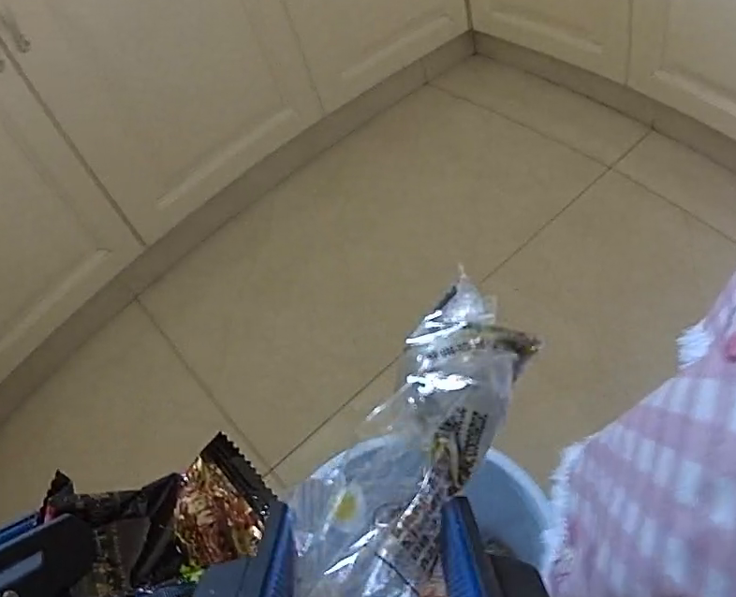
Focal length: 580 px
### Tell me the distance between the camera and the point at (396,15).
I'd say 107.2 centimetres.

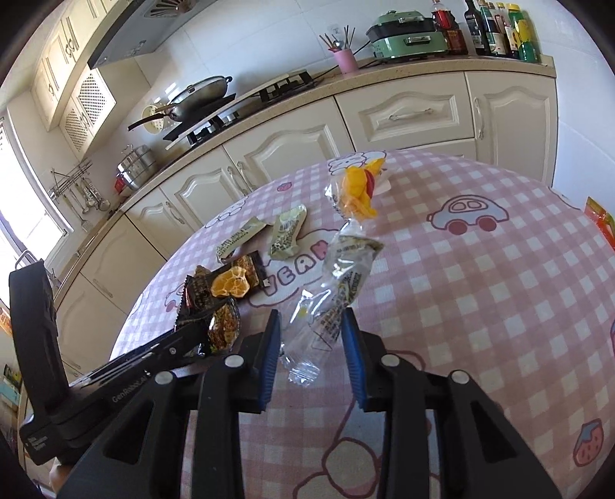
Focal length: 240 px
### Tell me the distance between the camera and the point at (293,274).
I'd say 19.3 centimetres.

